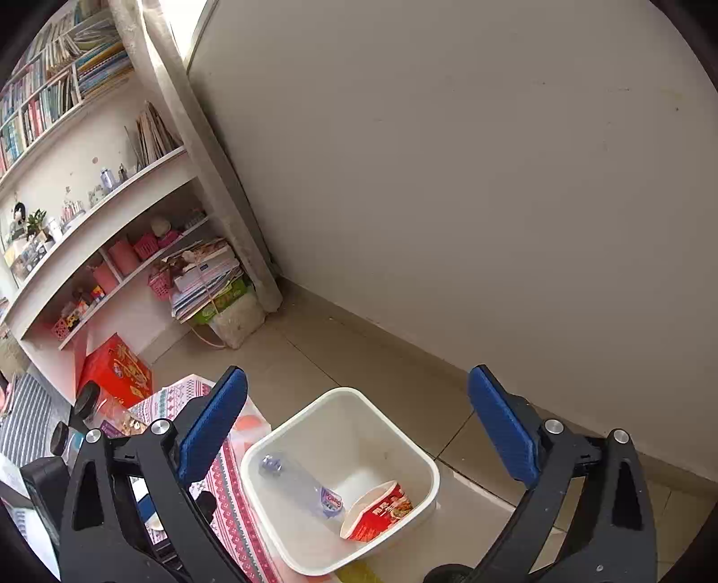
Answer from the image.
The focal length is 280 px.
Relative to the camera, the spot at (x=504, y=415) sits at a depth of 7.6 centimeters.
The spot at (x=290, y=400) lies at roughly 73.1 centimeters from the camera.
Relative to the camera, the spot at (x=455, y=407) sits at a depth of 55.9 centimeters.
distance from the spot at (x=504, y=415) to the spot at (x=510, y=92) is roughly 29.0 centimeters
The spot at (x=136, y=312) and the spot at (x=549, y=142) differ in depth, and the closer of them is the spot at (x=549, y=142).
Checking the spot at (x=510, y=92) against the spot at (x=319, y=232), the farther from the camera turns out to be the spot at (x=319, y=232).
